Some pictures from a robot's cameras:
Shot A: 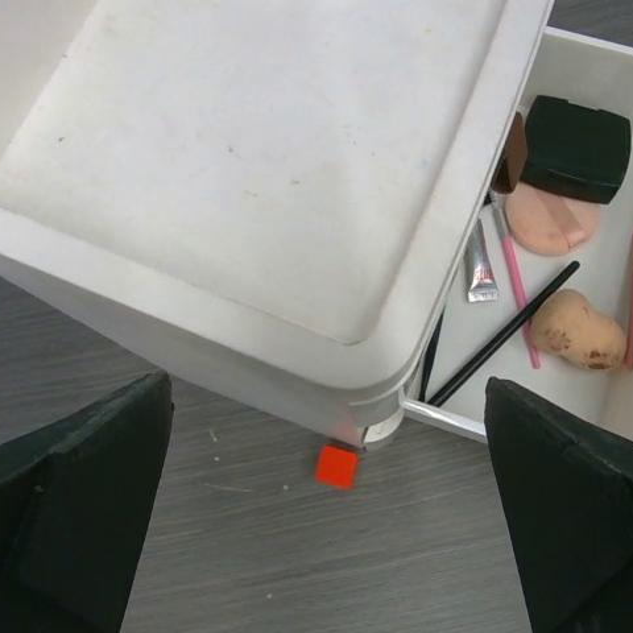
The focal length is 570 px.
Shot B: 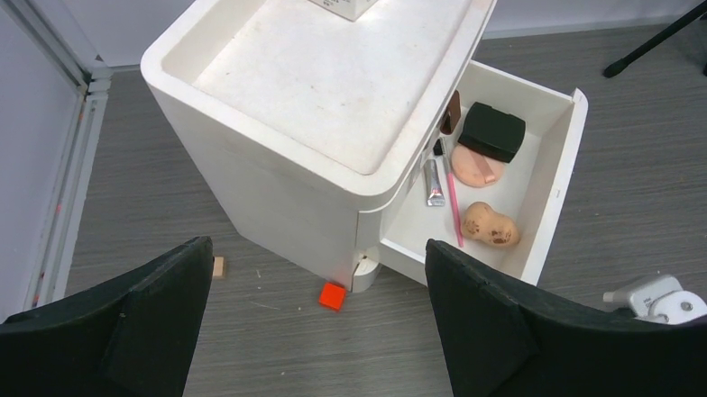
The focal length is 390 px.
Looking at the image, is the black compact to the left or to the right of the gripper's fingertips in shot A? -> right
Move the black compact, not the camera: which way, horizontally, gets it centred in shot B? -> left
